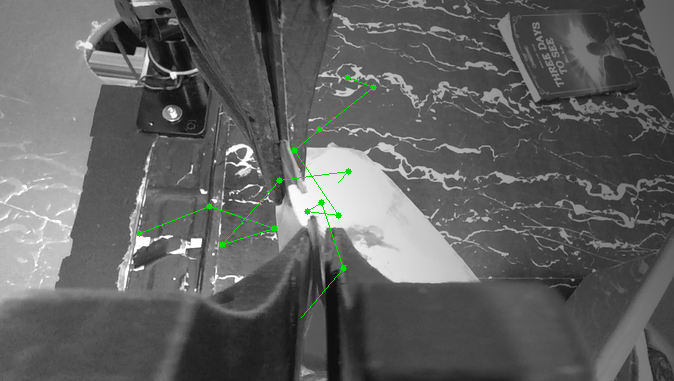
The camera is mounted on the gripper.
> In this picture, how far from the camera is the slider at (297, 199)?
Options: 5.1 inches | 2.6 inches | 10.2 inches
5.1 inches
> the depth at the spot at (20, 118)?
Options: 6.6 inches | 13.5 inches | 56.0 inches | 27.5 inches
13.5 inches
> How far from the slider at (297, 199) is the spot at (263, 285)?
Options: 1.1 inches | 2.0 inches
2.0 inches
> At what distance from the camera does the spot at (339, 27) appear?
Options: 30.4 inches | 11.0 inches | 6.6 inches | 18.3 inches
18.3 inches
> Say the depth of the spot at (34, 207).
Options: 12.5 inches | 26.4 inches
12.5 inches
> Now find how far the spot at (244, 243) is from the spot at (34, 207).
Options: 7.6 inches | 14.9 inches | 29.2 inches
7.6 inches
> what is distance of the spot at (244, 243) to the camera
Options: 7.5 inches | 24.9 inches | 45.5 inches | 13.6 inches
13.6 inches
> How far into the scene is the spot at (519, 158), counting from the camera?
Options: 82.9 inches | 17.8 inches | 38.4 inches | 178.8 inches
17.8 inches
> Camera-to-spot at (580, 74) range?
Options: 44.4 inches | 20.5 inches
20.5 inches
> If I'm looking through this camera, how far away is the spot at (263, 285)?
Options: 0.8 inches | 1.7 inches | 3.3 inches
3.3 inches
